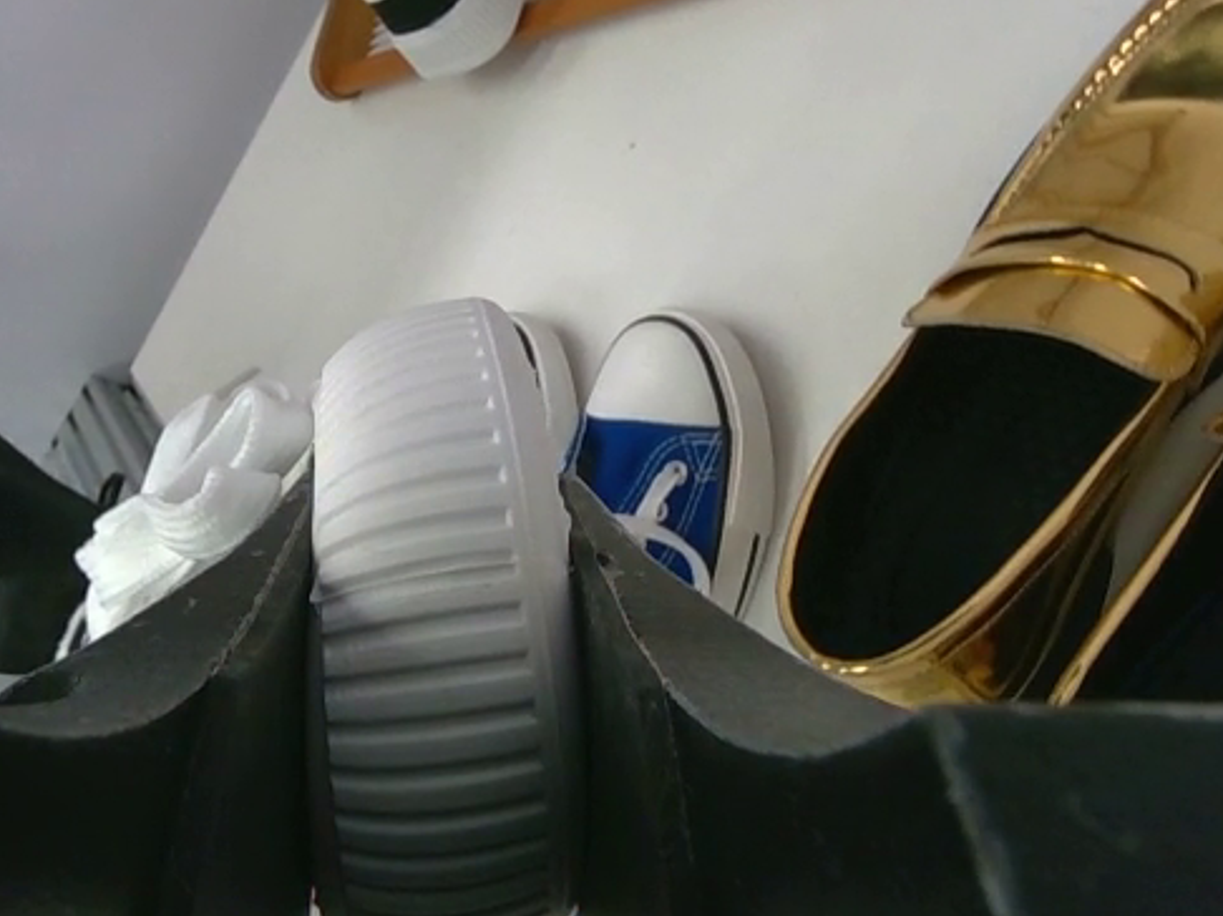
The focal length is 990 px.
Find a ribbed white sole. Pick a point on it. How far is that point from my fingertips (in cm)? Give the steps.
Where the fingertips would meet: at (450, 494), depth ≈ 14.9 cm
Ribbed white sole: at (444, 761), depth ≈ 9.7 cm
Ahead = object depth - fingertip depth = 9.7 - 14.9 = -5.2 cm
Right of the fingertips ≈ 0.1 cm
Down from the fingertips ≈ 1.9 cm
Total distance = sqrt(ahead^2 + right^2 + down^2) = sqrt((-5.2)^2 + 0.1^2 + 1.9^2) = 5.5 cm
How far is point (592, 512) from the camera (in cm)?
12.2
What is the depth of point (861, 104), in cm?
42.9
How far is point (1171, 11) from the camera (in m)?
0.309
